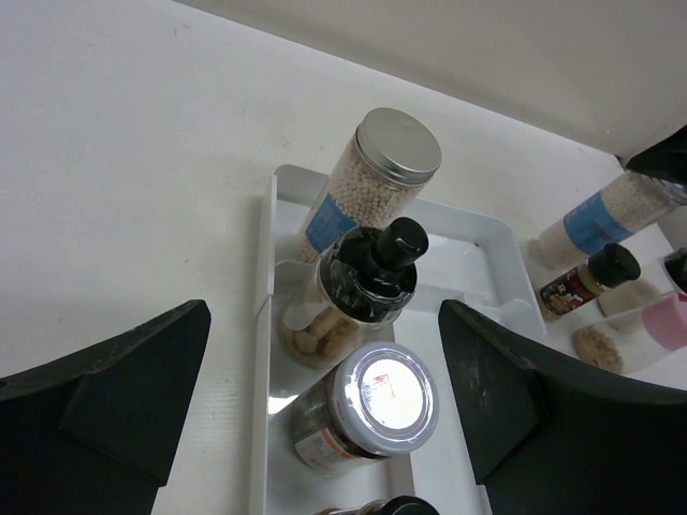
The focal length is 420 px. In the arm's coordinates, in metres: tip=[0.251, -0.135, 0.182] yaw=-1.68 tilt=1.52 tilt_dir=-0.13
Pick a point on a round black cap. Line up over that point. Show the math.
Round black cap: pixel (614, 265)
Going straight down, the gripper lands at: (223, 430)
Offset right in the image ~ 0.316 m
Offset up in the image ~ 0.153 m
Image right, in the arm's axes = (cos(yaw), sin(yaw)) = (cos(-1.68), sin(-1.68)) = (-0.109, -0.994)
Image up, in the arm's axes = (-sin(yaw), cos(yaw)) = (0.994, -0.109)
Move = offset right * image right + offset up * image up = 0.316 * (-0.109, -0.994) + 0.153 * (0.994, -0.109) = (0.118, -0.331) m
New position = tip + move = (0.251, -0.135) + (0.118, -0.331) = (0.369, -0.466) m
Distance to move = sqrt(0.118**2 + (-0.331)**2) = 0.351 m
Lined up before moving (within 0.02 m)? 0.351 >= 0.02, so no
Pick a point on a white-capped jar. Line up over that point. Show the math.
White-capped jar: pixel (370, 412)
Going straight down, the gripper lands at: (223, 430)
Offset right in the image ~ 0.057 m
Offset up in the image ~ -0.008 m (measured in the arm's xy plane; from this camera angle, the point appears above the landing spot)
Image right, in the arm's axes = (cos(yaw), sin(yaw)) = (cos(-1.68), sin(-1.68)) = (-0.109, -0.994)
Image up, in the arm's axes = (-sin(yaw), cos(yaw)) = (0.994, -0.109)
Move = offset right * image right + offset up * image up = 0.057 * (-0.109, -0.994) + (-0.008) * (0.994, -0.109) = (-0.014, -0.056) m
New position = tip + move = (0.251, -0.135) + (-0.014, -0.056) = (0.237, -0.191) m
Distance to move = sqrt((-0.014)**2 + (-0.056)**2) = 0.058 m
Lined up before moving (within 0.02 m)? 0.058 >= 0.02, so no
